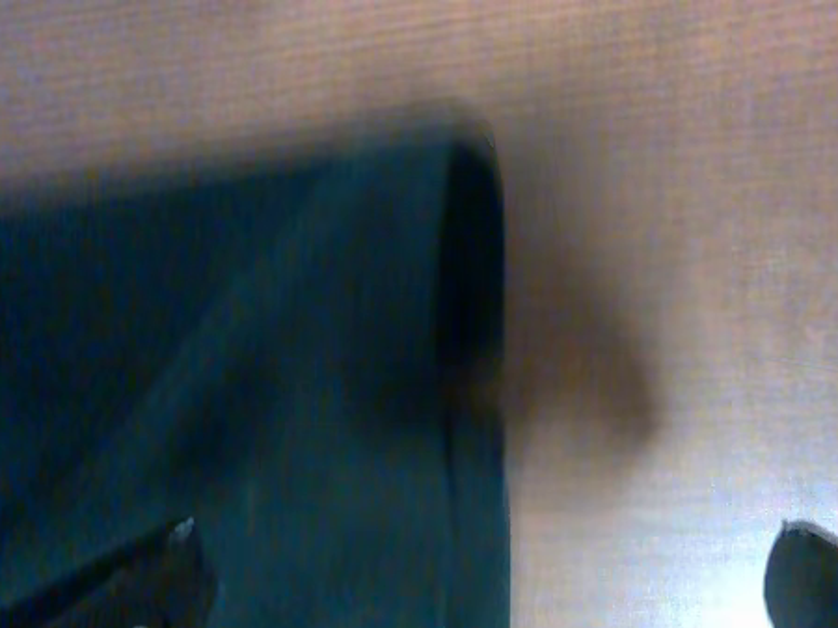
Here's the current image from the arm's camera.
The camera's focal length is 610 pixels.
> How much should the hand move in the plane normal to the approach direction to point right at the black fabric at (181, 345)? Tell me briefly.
The move is 0.069 meters left and 0.013 meters up.
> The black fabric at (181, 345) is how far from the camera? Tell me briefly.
Roughly 0.135 meters from the viewpoint.
